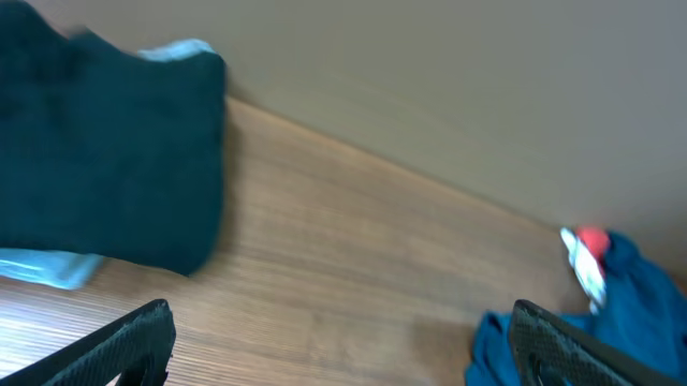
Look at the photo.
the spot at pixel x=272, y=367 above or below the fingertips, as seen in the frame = below
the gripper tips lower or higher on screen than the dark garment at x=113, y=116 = lower
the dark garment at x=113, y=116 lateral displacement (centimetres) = 21.9 left
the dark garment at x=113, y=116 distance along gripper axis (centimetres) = 25.5
